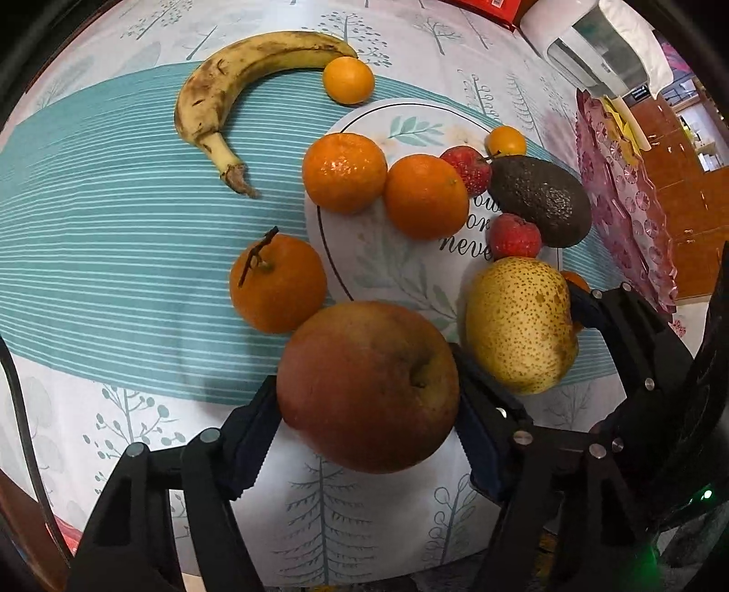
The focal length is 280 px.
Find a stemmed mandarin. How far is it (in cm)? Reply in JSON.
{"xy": [278, 283], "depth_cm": 9.5}
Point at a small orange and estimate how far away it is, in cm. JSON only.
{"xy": [349, 80], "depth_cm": 12.5}
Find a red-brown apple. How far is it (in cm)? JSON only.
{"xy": [365, 387], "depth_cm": 7.5}
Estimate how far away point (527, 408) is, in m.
0.16
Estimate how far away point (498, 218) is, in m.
0.15
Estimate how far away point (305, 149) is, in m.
0.14
